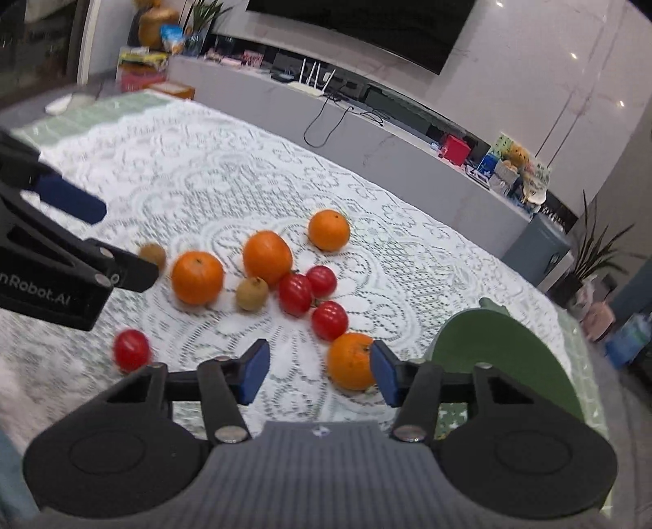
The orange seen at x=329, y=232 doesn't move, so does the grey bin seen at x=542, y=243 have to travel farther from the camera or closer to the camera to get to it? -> closer
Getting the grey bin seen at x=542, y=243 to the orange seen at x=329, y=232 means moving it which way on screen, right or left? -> left
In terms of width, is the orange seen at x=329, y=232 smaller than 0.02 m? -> no
